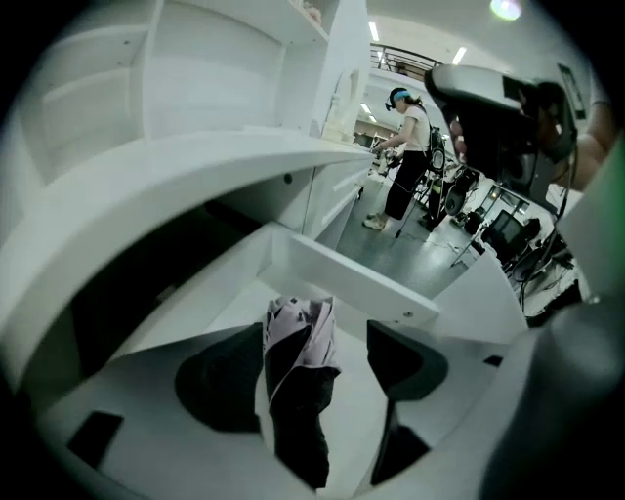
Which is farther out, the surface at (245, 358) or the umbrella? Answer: umbrella
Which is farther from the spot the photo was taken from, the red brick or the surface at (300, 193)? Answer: No red brick in view
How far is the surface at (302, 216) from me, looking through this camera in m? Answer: 0.228
